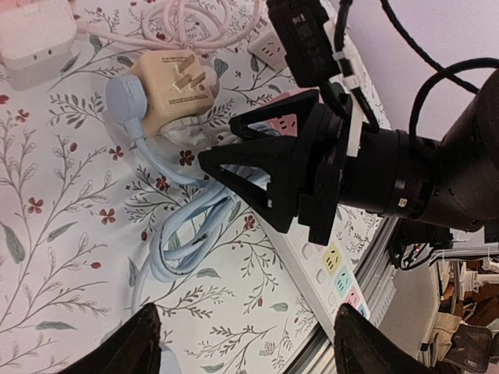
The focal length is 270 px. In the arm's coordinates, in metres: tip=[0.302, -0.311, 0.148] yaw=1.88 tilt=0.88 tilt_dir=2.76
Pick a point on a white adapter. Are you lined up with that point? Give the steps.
White adapter: at (44, 34)
Going straight down, the gripper lands at: (141, 272)
Offset right in the picture: about -0.116 m
Offset up in the picture: about 0.172 m
Picture right, in the arm's axes = (cos(yaw), sin(yaw)) = (cos(1.88), sin(1.88)) = (-0.304, 0.953)
Picture up, in the arm's axes = (-sin(yaw), cos(yaw)) = (-0.953, -0.304)
Move = offset right * picture right + offset up * picture up = -0.116 * (-0.304, 0.953) + 0.172 * (-0.953, -0.304) = (-0.129, -0.163) m
Goal = tip + move = (0.302, -0.311) + (-0.129, -0.163) = (0.173, -0.474) m
Length of the move = sqrt((-0.129)^2 + (-0.163)^2) = 0.208 m
Lined up (within 0.02 m)? 0.208 >= 0.02, so no
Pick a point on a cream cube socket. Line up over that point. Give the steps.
Cream cube socket: at (172, 75)
Going straight down, the gripper lands at: (141, 272)
Offset right in the picture: about -0.008 m, ignoring height (the point only appears right of the landing spot because of the viewpoint)
Offset up in the picture: about 0.149 m
Picture right, in the arm's axes = (cos(yaw), sin(yaw)) = (cos(1.88), sin(1.88)) = (-0.304, 0.953)
Picture up, in the arm's axes = (-sin(yaw), cos(yaw)) = (-0.953, -0.304)
Move = offset right * picture right + offset up * picture up = -0.008 * (-0.304, 0.953) + 0.149 * (-0.953, -0.304) = (-0.140, -0.053) m
Goal = tip + move = (0.302, -0.311) + (-0.140, -0.053) = (0.162, -0.364) m
Length of the move = sqrt((-0.140)^2 + (-0.053)^2) = 0.150 m
Lined up before moving (within 0.02 m)? 0.150 >= 0.02, so no
